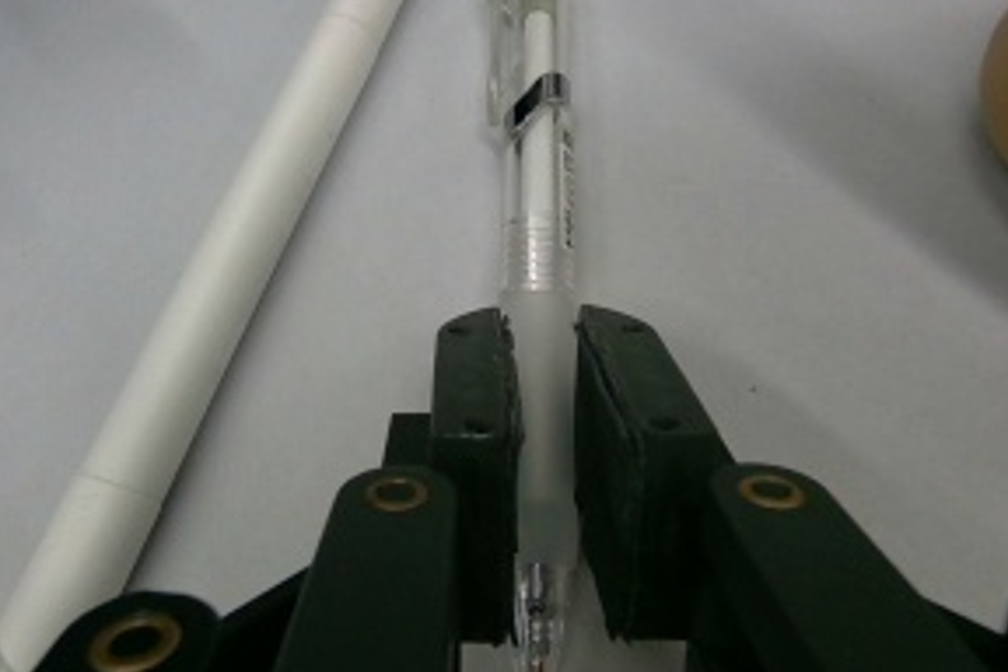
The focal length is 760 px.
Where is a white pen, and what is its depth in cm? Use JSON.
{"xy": [243, 253], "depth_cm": 12.1}
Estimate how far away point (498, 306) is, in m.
0.103
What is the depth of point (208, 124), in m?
0.147
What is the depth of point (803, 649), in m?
0.050
